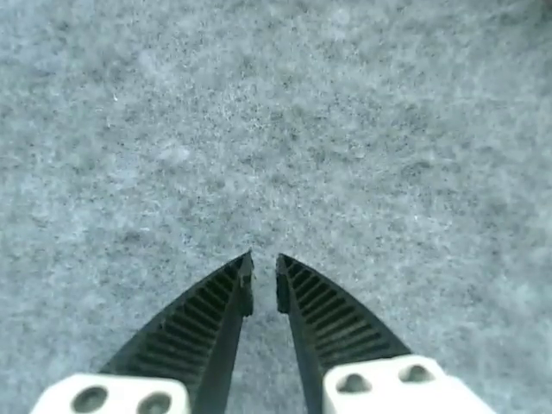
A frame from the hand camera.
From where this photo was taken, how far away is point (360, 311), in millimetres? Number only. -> 99
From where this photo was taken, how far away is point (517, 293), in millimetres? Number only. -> 127
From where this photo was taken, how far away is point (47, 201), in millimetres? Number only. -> 141
